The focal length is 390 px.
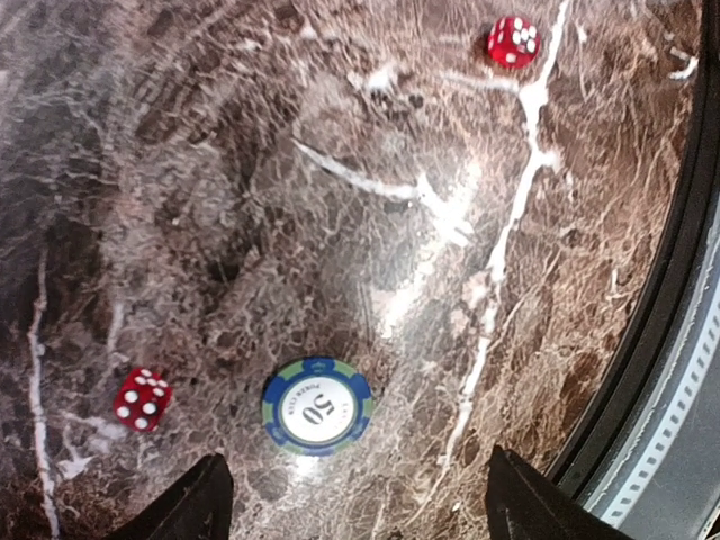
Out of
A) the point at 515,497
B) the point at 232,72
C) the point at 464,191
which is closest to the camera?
the point at 515,497

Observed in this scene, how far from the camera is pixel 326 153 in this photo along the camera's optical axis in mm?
124

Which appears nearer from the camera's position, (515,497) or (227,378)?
(515,497)

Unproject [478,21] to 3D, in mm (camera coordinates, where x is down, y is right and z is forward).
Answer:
(-102, 53, 130)

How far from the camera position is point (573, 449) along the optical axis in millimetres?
167

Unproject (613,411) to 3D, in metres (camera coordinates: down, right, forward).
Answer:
(0.078, 0.146, 0.171)

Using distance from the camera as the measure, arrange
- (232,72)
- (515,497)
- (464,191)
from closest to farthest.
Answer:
1. (515,497)
2. (232,72)
3. (464,191)

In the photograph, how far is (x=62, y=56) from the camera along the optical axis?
9.8cm

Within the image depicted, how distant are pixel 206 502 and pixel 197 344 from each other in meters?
0.058

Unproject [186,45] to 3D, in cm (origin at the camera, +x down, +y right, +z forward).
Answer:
(-7.7, -5.6, 10.9)

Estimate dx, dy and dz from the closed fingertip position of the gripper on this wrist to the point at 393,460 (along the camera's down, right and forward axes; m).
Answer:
(0.022, 0.015, 0.051)

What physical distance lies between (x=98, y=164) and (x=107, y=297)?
1.77 inches

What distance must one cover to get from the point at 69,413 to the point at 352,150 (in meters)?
0.144

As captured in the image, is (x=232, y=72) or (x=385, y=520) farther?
(x=385, y=520)

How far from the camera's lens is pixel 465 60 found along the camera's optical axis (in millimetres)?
130

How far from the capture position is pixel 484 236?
140mm

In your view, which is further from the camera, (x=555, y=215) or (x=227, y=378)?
(x=555, y=215)

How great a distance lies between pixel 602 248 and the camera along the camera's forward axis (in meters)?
0.155

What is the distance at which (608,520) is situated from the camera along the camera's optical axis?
186 millimetres

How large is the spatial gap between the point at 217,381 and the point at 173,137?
0.083 m

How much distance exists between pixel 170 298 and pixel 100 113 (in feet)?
0.227

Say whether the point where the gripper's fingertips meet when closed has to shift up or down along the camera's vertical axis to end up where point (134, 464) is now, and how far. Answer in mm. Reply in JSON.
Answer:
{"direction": "down", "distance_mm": 20}

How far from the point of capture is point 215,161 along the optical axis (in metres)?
0.116

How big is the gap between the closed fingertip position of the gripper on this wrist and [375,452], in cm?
5.2

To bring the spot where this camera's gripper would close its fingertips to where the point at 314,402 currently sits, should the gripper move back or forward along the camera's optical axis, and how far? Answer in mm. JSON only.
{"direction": "forward", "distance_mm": 37}

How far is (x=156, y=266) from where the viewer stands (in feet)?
0.380

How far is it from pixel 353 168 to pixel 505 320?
0.276 ft
